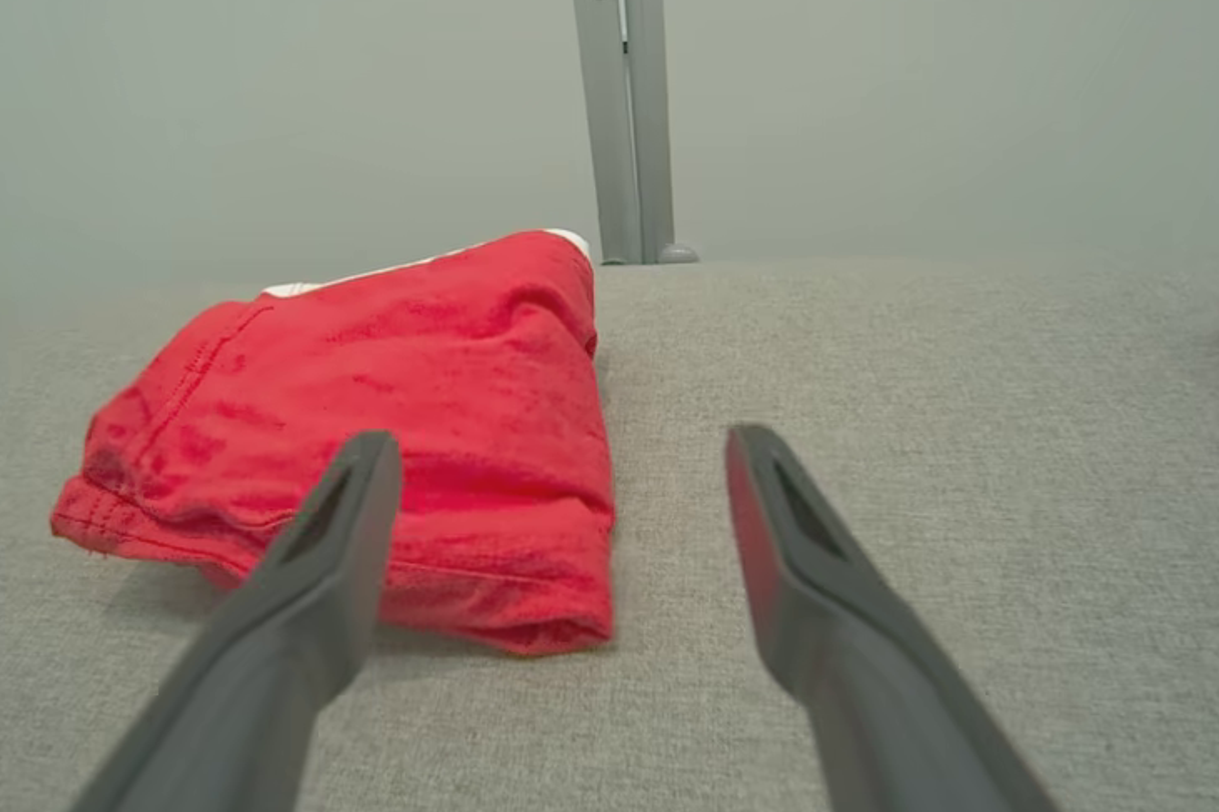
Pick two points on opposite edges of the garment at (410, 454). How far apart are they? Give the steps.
Actual size ≈ 17.1 cm
Edge pixels: (63, 488), (605, 436)
Size in the image = √((605 − 63)² + (488 − 436)²) = 544 px
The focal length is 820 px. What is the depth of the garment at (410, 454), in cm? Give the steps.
Depth = focal length × actual size / size in the image = 820 × 17.1 / 544 = 25.8 cm
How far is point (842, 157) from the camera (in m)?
0.711
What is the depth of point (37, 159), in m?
0.878
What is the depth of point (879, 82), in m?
0.672
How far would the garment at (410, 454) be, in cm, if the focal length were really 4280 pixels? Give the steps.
Depth = focal length × actual size / size in the image = 4280 × 17.1 / 544 = 134.5 cm
